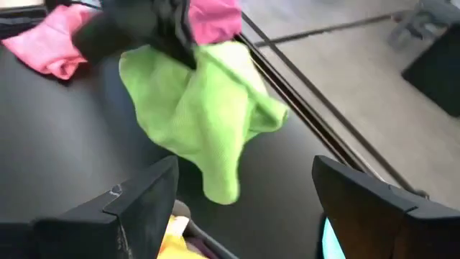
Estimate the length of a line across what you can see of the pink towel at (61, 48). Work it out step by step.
Actual size ≈ 12.5 cm
Opposite edges: (43, 19), (75, 70)
Size in the image = √((75 - 43)² + (70 - 19)²) = 60 px
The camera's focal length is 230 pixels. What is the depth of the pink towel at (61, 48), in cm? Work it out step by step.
Distance = focal length · actual size / size in the image = 230 · 12.5 / 60 = 47.9 cm
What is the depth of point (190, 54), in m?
0.26
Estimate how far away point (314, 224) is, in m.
0.39
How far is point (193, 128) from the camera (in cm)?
26.6
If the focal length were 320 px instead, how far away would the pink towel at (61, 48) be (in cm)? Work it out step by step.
Distance = focal length · actual size / size in the image = 320 · 12.5 / 60 = 66.7 cm
